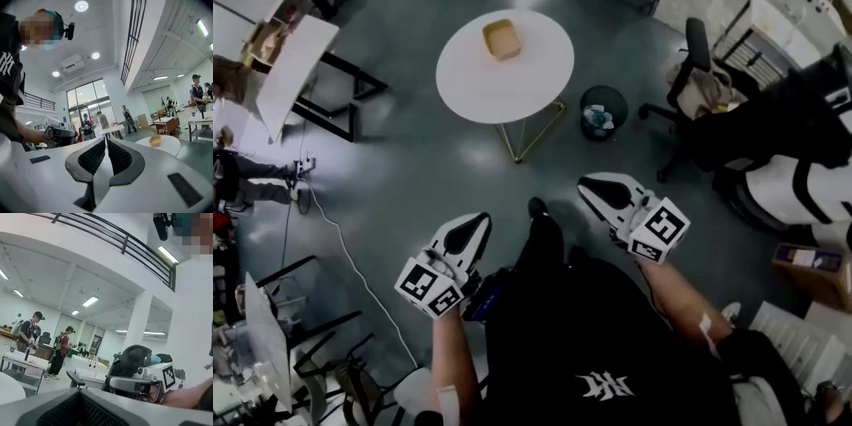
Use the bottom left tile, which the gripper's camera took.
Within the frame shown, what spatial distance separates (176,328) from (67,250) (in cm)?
267.5

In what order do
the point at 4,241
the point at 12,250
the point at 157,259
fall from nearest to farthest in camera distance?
1. the point at 4,241
2. the point at 12,250
3. the point at 157,259

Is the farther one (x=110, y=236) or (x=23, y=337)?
(x=110, y=236)

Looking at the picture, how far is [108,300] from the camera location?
13.028 feet

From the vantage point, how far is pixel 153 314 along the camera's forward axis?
159.74 inches

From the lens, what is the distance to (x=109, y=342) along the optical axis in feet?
17.91

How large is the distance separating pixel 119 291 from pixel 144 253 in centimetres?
115.7

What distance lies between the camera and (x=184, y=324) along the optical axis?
2.36 m

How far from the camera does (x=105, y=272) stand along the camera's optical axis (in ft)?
6.90

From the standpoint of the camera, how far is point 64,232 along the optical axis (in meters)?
1.68

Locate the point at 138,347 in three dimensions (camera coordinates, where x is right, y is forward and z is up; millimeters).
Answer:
(242, 832, -199)

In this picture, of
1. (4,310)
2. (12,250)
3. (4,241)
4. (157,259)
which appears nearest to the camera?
(4,241)

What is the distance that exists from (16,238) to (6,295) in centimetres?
439.2

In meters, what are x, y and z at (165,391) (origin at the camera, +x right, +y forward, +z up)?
(0.156, 0.244, -0.170)

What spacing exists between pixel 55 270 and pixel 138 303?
228.2 cm

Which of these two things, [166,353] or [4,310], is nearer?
[166,353]

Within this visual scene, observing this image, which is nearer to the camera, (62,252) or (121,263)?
(62,252)

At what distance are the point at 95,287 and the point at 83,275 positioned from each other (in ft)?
2.03

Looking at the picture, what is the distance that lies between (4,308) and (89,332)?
4.47m

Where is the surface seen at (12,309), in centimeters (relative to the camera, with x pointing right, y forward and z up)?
(-448.7, 433.8, 62.4)

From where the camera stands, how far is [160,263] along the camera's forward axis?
305.7 centimetres

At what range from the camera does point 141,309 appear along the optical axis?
2262mm

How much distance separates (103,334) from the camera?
538.8 centimetres
